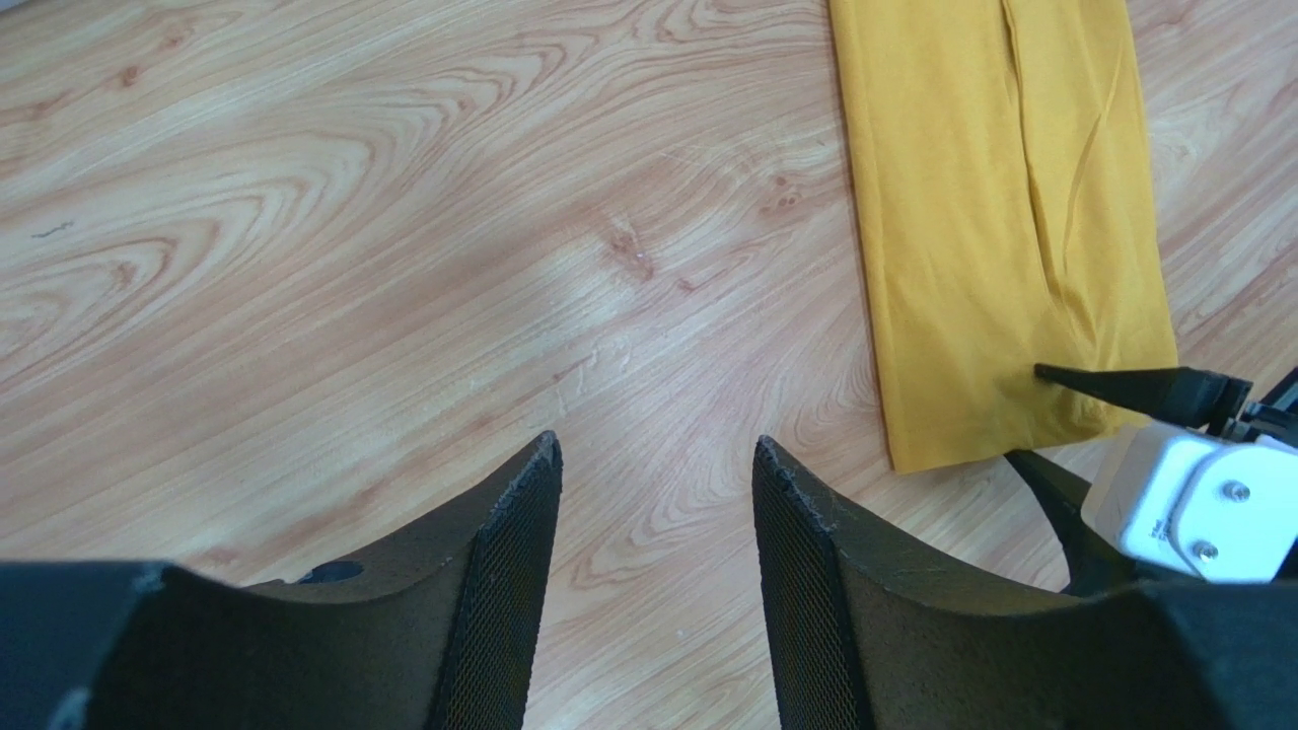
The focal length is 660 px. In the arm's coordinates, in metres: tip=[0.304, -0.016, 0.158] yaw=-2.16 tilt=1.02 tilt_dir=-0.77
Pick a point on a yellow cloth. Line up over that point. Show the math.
Yellow cloth: at (994, 104)
Going straight down, the gripper lands at: (563, 452)
Offset right in the picture ≈ 0.247 m
Offset up in the picture ≈ 0.203 m
Picture right, in the arm's axes = (cos(yaw), sin(yaw)) = (cos(-2.16), sin(-2.16)) = (-0.556, -0.831)
Picture up, in the arm's axes = (-sin(yaw), cos(yaw)) = (0.831, -0.556)
Move = offset right × picture right + offset up × picture up = 0.247 × (-0.556, -0.831) + 0.203 × (0.831, -0.556) = (0.031, -0.318) m
Goal = tip + move = (0.304, -0.016) + (0.031, -0.318) = (0.335, -0.334) m
Distance to move = √(0.031² + (-0.318)²) = 0.320 m
Lined up before moving (within 0.02 m)? 0.320 ≥ 0.02, so no
